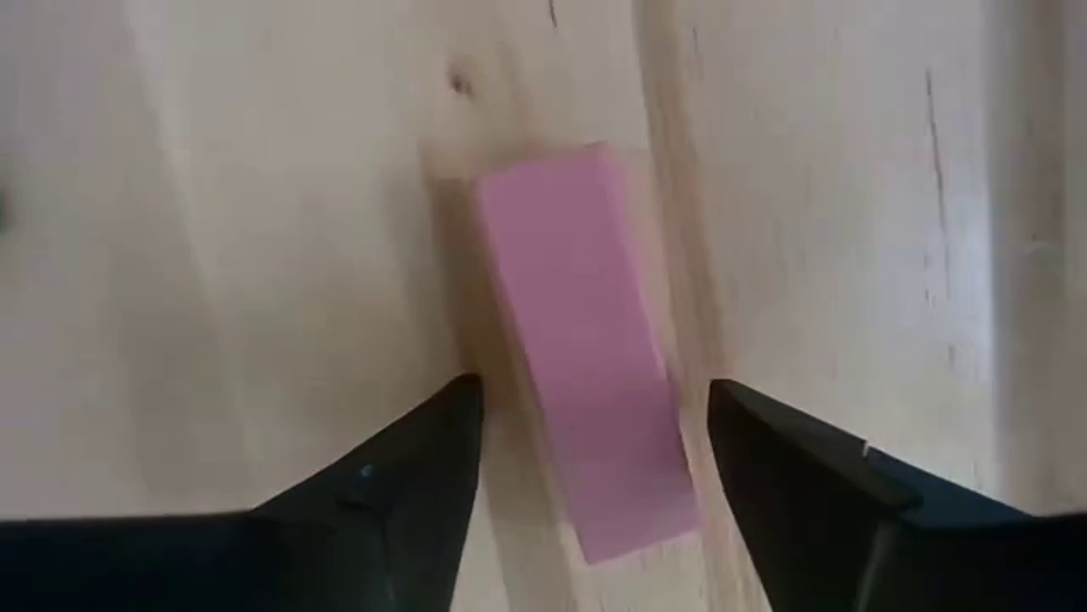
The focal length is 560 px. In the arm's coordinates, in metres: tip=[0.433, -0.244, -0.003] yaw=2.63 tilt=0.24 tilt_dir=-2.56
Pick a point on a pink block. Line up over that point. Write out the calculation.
Pink block: pixel (586, 408)
Going straight down, the gripper lands at: (608, 400)
Offset right in the image ≈ -0.007 m
Offset up in the image ≈ 0.003 m
Image right, in the arm's axes = (cos(yaw), sin(yaw)) = (cos(2.63), sin(2.63)) = (-0.872, 0.490)
Image up, in the arm's axes = (-sin(yaw), cos(yaw)) = (-0.490, -0.872)
Move = offset right × image right + offset up × image up = -0.007 × (-0.872, 0.490) + 0.003 × (-0.490, -0.872) = (0.005, -0.006) m
Target = tip + move = (0.433, -0.244) + (0.005, -0.006) = (0.438, -0.250) m
Distance to move = √(0.005² + (-0.006)²) = 0.008 m
Lined up already (within 0.02 m)? 0.008 < 0.02, so yes
